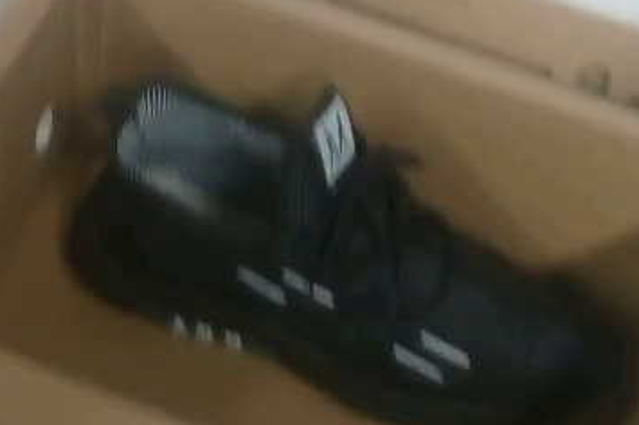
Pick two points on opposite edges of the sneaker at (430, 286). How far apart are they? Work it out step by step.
Physical span ~ 25.2 cm
Edges: (114, 150), (623, 370)
Span in pixels = sqrt((623 - 114)**2 + (370 - 150)**2) = 555 px
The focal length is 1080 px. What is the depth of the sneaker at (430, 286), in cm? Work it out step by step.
Distance from the camera = focal length * physical span / span in pixels = 1080 * 25.2 / 555 = 49.0 cm
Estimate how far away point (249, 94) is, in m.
0.52
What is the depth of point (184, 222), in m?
0.49
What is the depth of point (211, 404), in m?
0.51
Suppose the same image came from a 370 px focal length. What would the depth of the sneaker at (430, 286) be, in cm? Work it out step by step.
Distance from the camera = focal length * physical span / span in pixels = 370 * 25.2 / 555 = 16.8 cm
